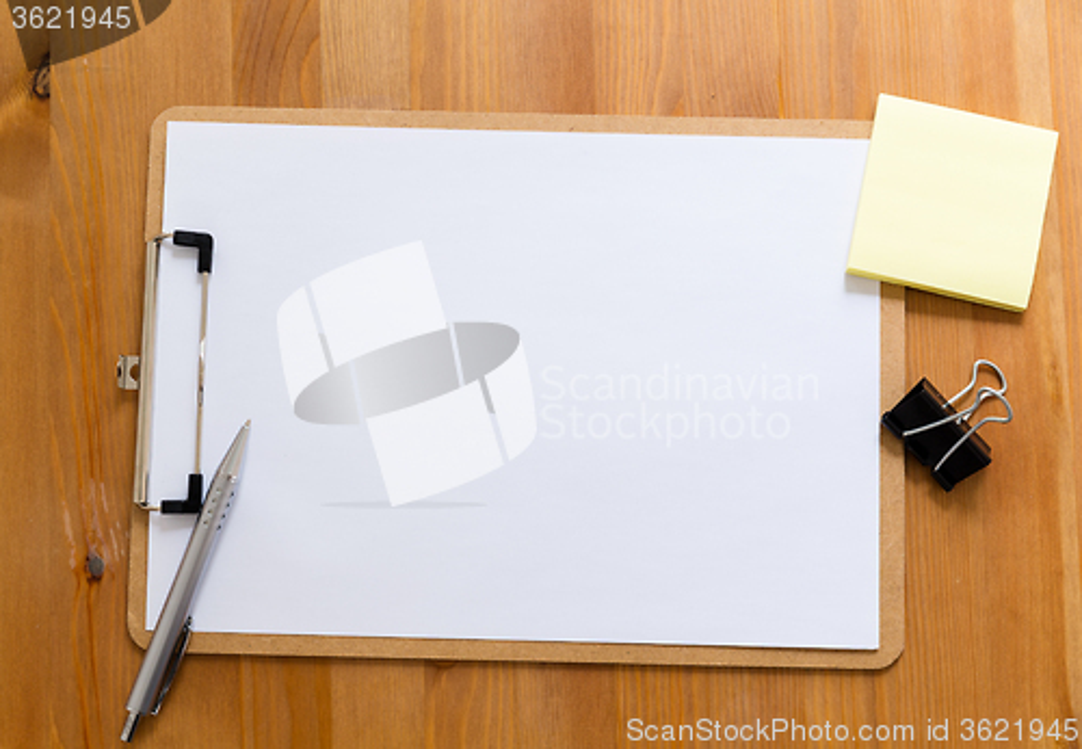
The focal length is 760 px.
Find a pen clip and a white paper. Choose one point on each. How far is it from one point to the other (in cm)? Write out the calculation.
Pen clip: pixel (174, 663), depth ≈ 30.8 cm
White paper: pixel (615, 371), depth ≈ 31.6 cm
Gap across the image ≈ 21.5 cm
Depth gap = 31.6 - 30.8 = 0.8 cm
Straight-line distance = √(gap across the image² + depth gap²) = √(21.5² + 0.8²) = 21.5 cm
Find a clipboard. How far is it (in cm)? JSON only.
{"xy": [557, 648], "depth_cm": 31.1}
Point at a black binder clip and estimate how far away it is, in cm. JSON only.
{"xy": [946, 427], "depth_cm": 30.9}
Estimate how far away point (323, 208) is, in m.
0.317
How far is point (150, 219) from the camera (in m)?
0.317
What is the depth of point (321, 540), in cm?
31.3
